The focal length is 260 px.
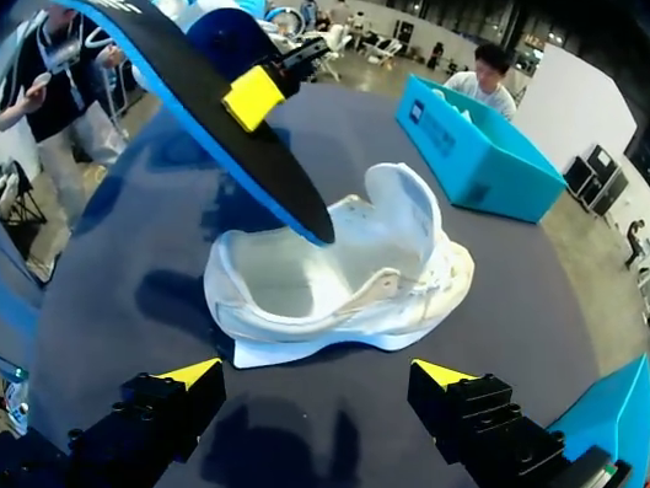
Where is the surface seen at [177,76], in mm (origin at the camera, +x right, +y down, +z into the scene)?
(-57, -68, 74)

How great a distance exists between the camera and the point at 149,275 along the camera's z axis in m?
0.247

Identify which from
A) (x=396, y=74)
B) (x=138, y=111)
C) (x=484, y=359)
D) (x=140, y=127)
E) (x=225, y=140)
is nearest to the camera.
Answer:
(x=225, y=140)

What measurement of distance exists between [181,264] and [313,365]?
185 mm

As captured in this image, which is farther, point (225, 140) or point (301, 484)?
point (301, 484)

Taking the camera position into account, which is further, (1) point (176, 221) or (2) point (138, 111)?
(2) point (138, 111)

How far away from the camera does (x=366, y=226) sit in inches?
7.67

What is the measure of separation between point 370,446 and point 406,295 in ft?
0.477

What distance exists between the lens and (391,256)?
18.0cm

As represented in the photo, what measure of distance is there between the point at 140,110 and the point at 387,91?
3.463 m

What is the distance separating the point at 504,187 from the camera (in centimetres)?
39.0

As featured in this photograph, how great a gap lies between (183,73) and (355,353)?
25.7 cm

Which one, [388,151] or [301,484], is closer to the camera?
[301,484]

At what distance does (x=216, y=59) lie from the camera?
6.37 inches

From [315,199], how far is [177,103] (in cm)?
10.0

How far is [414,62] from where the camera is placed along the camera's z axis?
540.2 cm

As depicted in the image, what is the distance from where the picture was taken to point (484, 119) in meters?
0.624

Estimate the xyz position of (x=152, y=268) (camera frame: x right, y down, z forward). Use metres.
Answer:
(-0.201, 0.024, 0.254)

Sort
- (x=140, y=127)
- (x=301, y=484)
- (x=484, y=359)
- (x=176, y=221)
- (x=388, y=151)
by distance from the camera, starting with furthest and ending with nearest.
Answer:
(x=140, y=127), (x=388, y=151), (x=176, y=221), (x=484, y=359), (x=301, y=484)

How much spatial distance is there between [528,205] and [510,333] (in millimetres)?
319

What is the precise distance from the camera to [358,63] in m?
4.505

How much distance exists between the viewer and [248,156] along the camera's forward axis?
0.102 metres

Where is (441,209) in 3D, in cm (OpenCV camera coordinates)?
(20.2, -6.3, 41.5)
